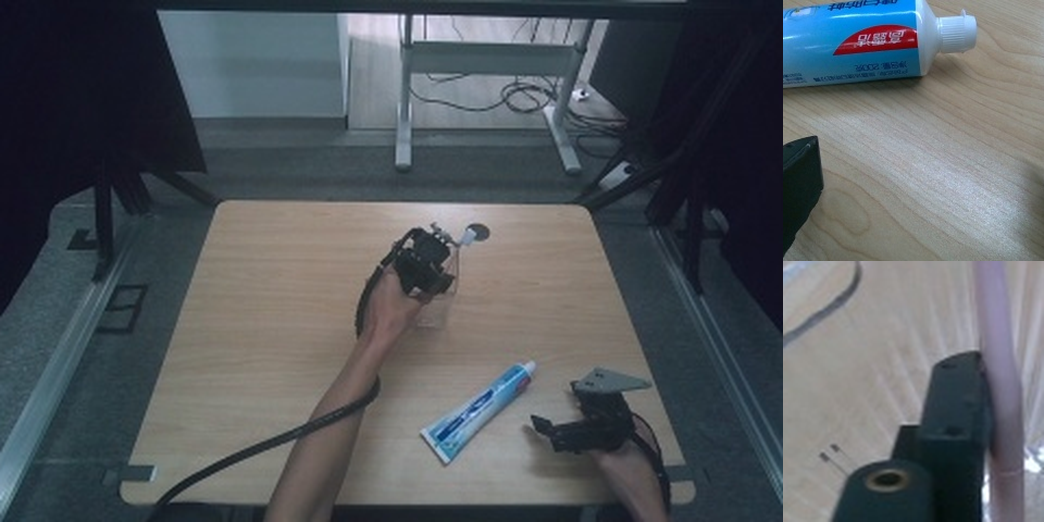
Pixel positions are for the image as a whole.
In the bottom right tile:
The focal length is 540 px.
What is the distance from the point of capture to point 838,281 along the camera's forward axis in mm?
220

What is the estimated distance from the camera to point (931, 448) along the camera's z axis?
80 millimetres

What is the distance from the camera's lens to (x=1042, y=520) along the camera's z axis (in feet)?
0.562

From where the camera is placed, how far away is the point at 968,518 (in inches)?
3.17

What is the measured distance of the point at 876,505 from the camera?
0.235 feet
